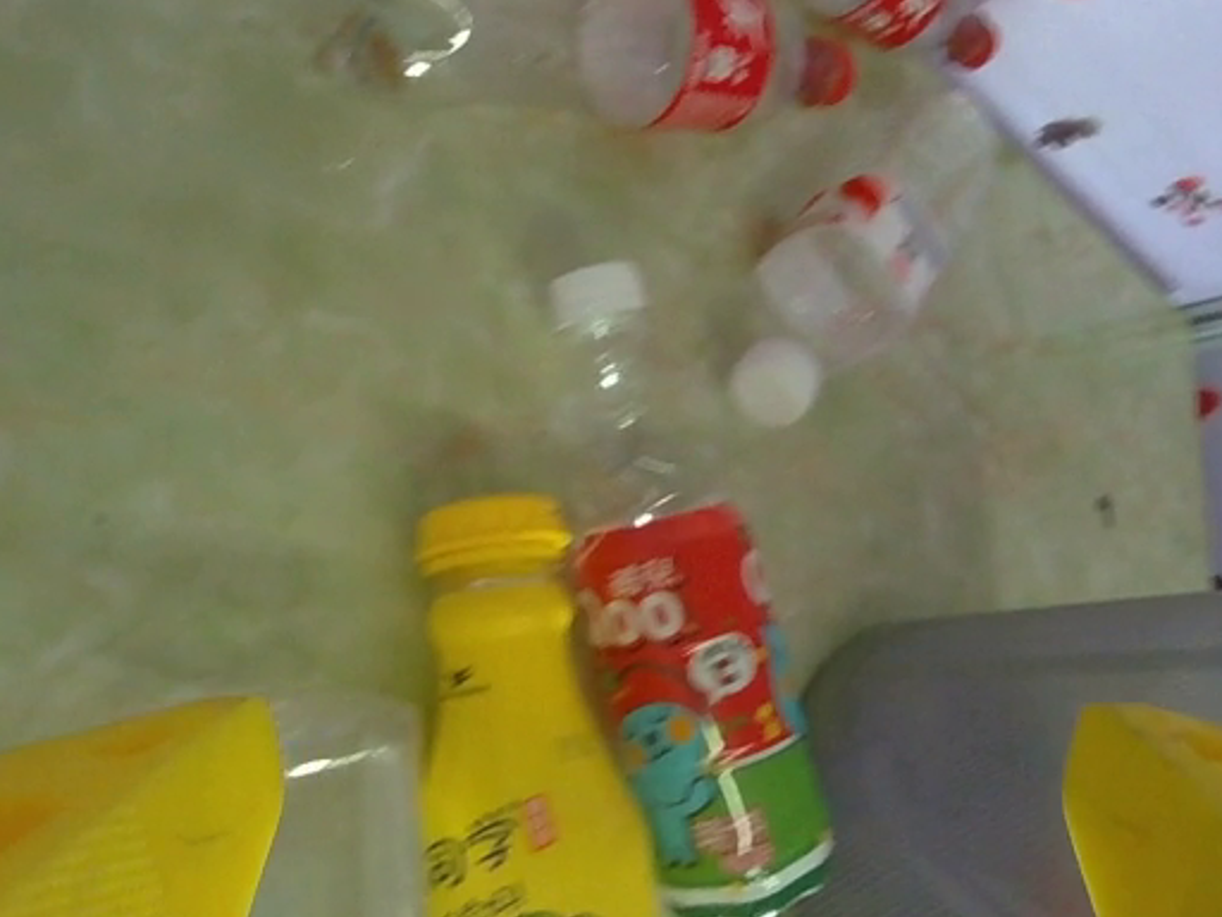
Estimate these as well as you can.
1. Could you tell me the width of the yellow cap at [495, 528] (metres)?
0.019 m
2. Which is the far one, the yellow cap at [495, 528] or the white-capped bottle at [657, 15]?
The white-capped bottle
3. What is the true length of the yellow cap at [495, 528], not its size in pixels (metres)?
0.042 m
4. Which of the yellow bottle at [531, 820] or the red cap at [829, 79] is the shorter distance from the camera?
The yellow bottle
